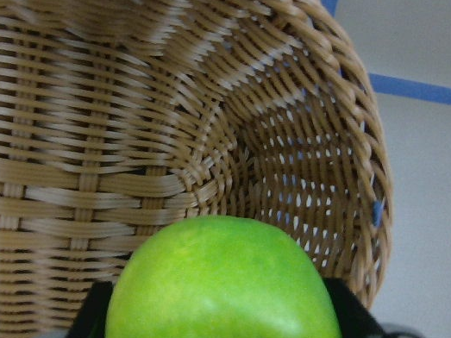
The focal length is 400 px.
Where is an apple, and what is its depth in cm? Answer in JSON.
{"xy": [216, 285], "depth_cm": 13.6}
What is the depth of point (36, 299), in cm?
20.3
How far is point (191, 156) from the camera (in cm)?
20.5
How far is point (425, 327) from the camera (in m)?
0.297
